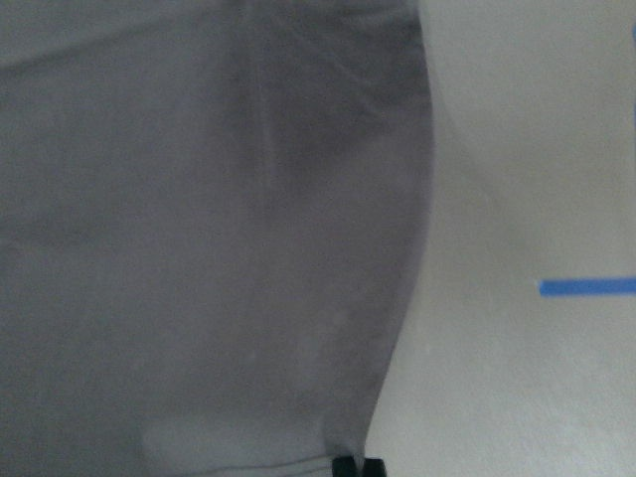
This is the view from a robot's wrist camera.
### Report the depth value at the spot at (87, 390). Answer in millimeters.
338 millimeters

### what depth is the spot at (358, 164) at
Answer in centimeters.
30.2 centimeters

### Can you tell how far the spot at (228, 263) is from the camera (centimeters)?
32.4 centimeters

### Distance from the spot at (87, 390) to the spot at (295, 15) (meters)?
0.304 meters

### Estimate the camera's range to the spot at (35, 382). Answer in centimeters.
34.6 centimeters

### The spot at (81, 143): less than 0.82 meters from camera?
yes

